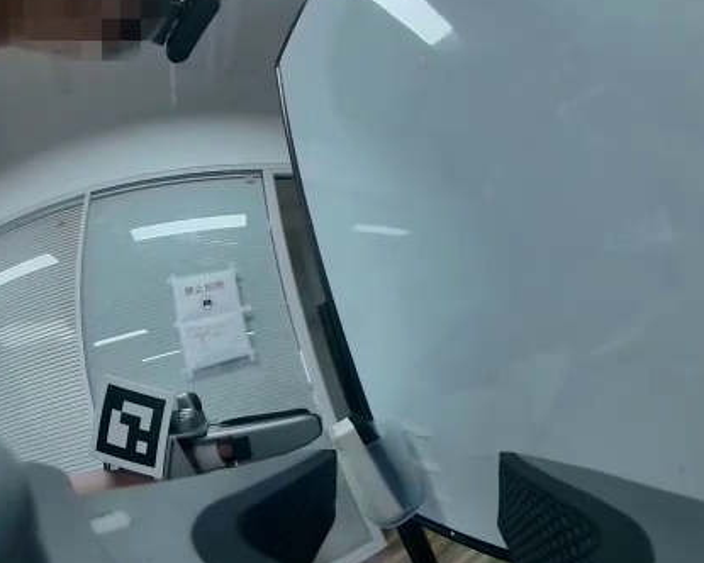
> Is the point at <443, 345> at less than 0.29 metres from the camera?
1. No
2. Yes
2
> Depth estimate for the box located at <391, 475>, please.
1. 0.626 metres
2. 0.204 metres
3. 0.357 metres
2
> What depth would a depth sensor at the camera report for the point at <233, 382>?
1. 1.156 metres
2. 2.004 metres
1
